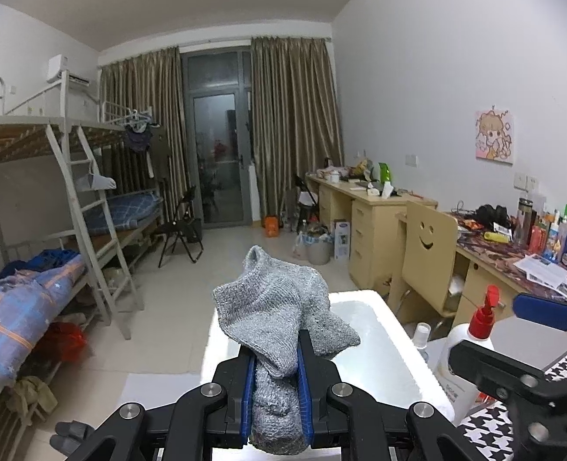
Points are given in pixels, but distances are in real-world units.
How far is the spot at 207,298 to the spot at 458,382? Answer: 1971 millimeters.
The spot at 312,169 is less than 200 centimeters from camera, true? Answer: No.
